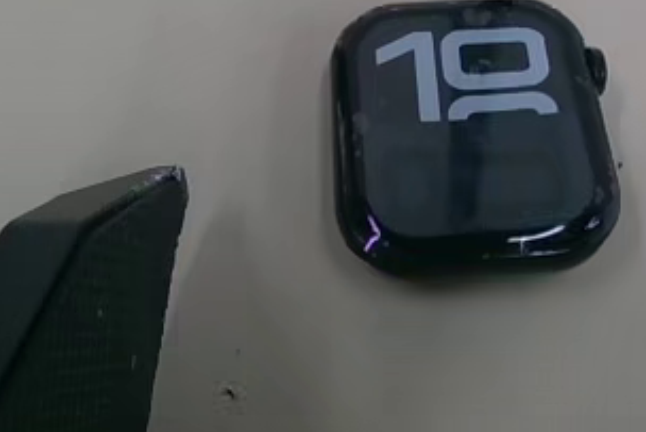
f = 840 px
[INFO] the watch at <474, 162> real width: 0.035 m
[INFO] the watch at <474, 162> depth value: 0.104 m
